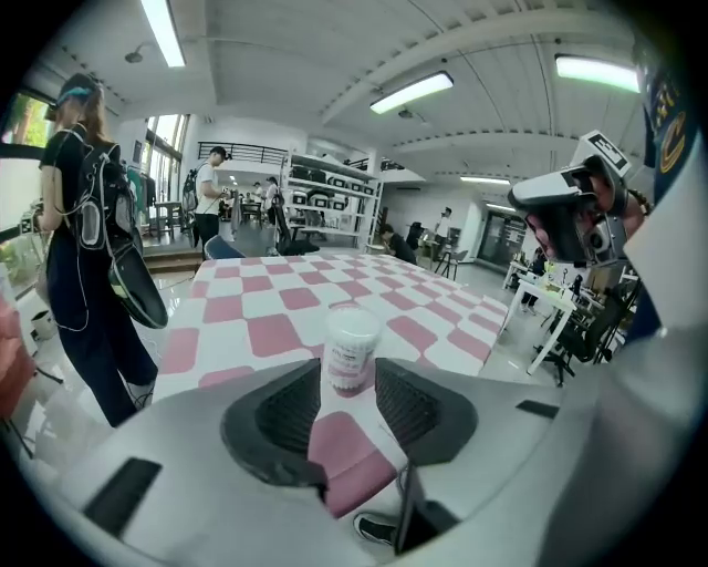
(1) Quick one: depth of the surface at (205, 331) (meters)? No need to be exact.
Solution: 0.2 m
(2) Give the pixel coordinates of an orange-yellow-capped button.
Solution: I can't tell, because I don't see any orange-yellow-capped button.
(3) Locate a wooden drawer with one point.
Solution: I can't see the wooden drawer here.
